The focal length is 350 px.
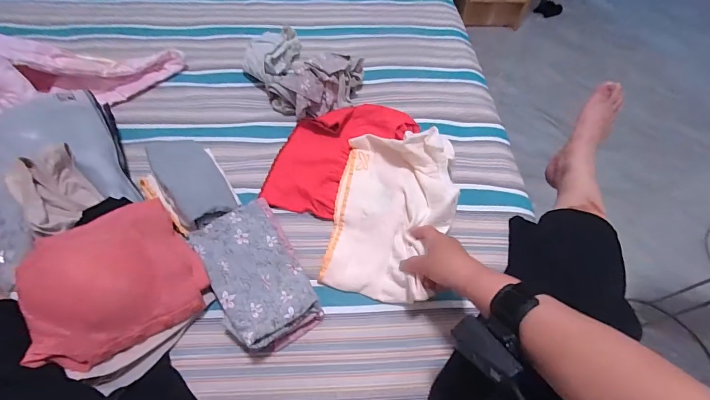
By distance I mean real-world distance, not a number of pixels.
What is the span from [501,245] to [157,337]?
0.52 m

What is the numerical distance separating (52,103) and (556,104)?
187.2 centimetres

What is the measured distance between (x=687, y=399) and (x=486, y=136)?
549 millimetres

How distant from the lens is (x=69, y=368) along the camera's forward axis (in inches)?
15.62

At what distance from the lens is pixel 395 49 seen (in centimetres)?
93.9

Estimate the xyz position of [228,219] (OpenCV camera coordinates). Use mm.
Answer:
(-189, 29, 526)

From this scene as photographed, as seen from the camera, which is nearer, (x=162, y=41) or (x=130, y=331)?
(x=130, y=331)

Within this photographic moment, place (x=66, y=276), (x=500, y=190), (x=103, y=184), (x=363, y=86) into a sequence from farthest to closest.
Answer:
(x=363, y=86) > (x=500, y=190) > (x=103, y=184) > (x=66, y=276)

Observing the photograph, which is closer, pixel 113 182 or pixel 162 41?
pixel 113 182

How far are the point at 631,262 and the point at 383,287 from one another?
1.24 metres

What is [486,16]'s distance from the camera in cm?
188.9

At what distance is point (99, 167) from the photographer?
0.56 m

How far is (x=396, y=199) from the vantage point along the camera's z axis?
0.56 m

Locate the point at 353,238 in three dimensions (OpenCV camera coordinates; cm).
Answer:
(-0.2, 6.1, 54.8)

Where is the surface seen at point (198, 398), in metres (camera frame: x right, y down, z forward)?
(-0.190, 0.241, 0.426)

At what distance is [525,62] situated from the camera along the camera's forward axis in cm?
188.8

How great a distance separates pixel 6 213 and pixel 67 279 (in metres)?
0.22

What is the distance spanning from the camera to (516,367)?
31.6 centimetres

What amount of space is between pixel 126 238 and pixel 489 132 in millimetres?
660

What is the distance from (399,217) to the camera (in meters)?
0.55

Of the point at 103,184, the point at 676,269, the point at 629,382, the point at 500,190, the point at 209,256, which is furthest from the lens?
the point at 676,269

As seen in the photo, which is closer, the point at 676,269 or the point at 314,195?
the point at 314,195

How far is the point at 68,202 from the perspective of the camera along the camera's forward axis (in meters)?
0.52
